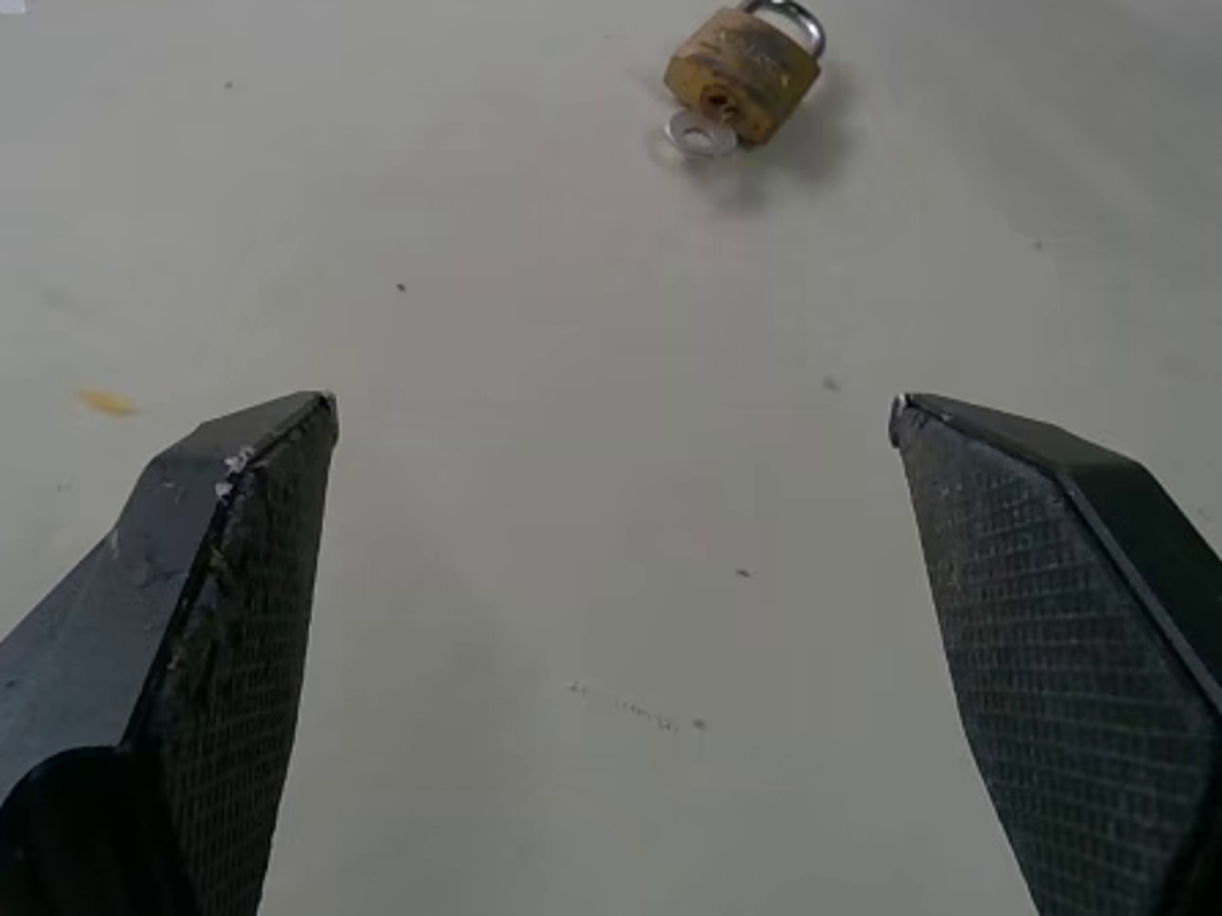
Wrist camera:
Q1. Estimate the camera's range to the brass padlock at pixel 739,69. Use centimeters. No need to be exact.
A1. 20 cm

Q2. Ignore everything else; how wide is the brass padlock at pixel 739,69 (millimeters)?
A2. 24 mm

